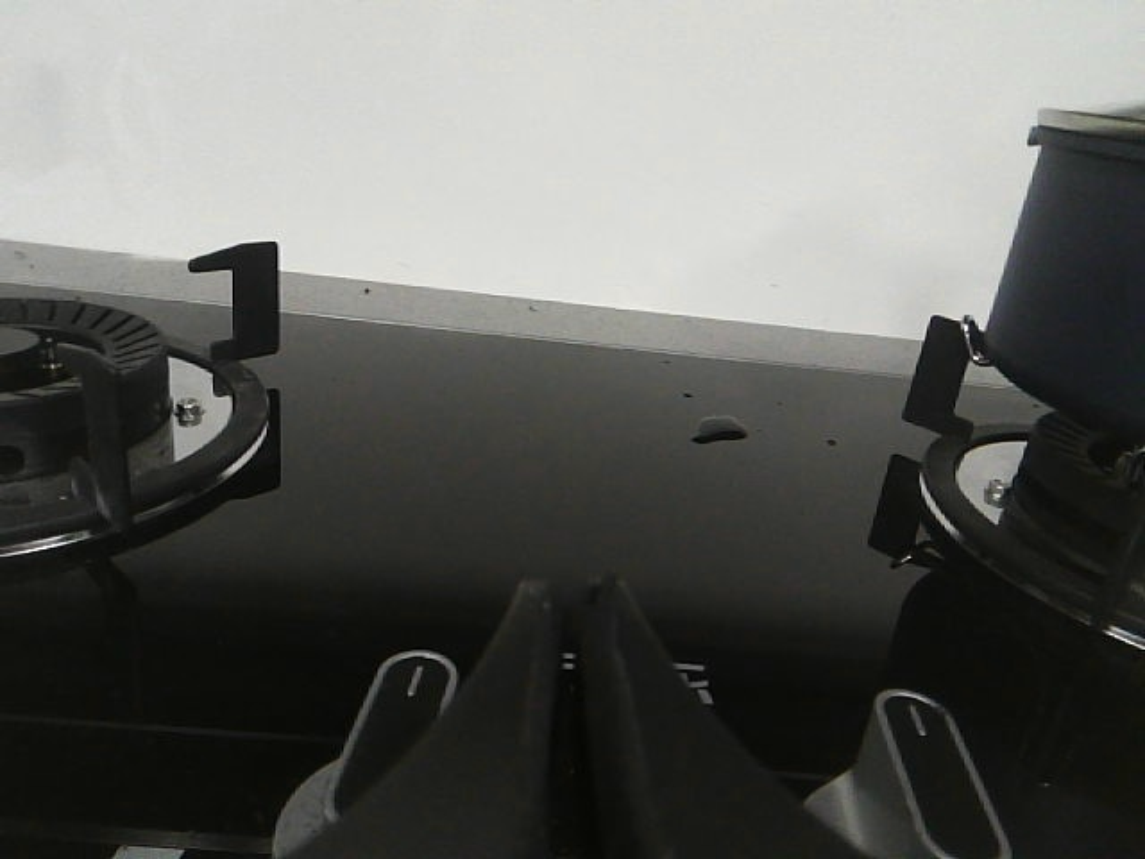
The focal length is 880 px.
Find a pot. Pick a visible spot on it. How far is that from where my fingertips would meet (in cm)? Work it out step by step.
Where the fingertips would meet: pixel (570, 644), depth ≈ 11.6 cm
Pot: pixel (1081, 267), depth ≈ 27.8 cm
Ahead = object depth − fingertip depth = 27.8 − 11.6 = 16.2 cm
Right of the fingertips ≈ 15.9 cm
Down from the fingertips ≈ -7.3 cm
Distance = √(ahead² + right² + down²) = √(16.2² + 15.9² + (-7.3)²) = 23.8 cm
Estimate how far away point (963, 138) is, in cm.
53.5
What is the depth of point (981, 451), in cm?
38.6
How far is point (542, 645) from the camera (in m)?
0.093
